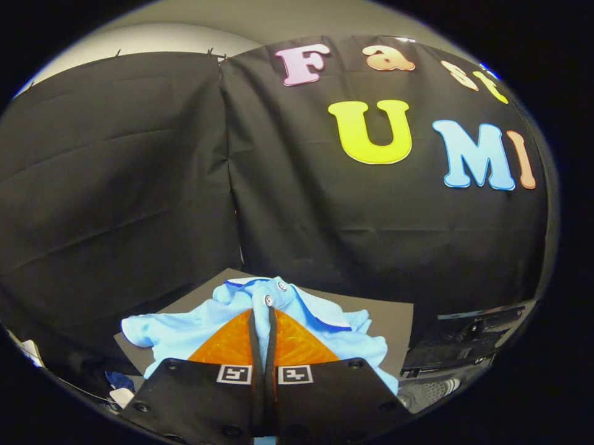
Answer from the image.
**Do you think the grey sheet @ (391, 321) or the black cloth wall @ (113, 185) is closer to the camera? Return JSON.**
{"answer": "grey sheet"}

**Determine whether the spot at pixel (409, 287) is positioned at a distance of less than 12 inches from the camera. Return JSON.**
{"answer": false}

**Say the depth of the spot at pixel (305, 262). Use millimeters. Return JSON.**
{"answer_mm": 926}

